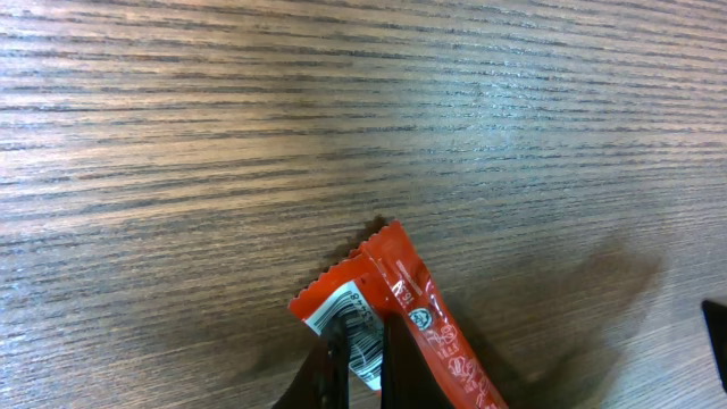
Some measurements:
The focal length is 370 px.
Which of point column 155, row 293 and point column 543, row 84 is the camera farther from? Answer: Point column 543, row 84.
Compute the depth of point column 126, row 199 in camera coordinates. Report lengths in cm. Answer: 6.8 cm.
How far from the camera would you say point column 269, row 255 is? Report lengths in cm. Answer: 8.3 cm.
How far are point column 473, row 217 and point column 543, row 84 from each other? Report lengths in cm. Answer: 4.0 cm.
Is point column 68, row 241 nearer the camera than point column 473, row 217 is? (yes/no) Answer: Yes.
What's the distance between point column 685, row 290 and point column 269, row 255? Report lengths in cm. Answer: 19.9 cm.
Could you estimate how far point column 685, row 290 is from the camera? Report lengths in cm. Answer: 17.4 cm.
